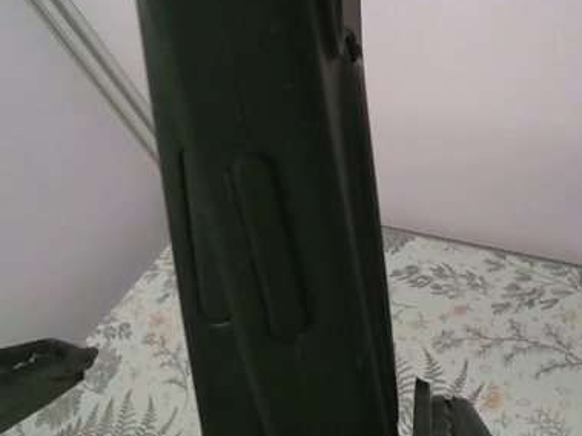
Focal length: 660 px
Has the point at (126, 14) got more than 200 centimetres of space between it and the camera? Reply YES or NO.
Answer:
NO
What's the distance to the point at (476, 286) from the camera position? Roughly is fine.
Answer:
59 centimetres
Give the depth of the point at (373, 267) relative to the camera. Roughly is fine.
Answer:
6 centimetres
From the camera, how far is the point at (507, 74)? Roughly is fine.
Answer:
45 centimetres
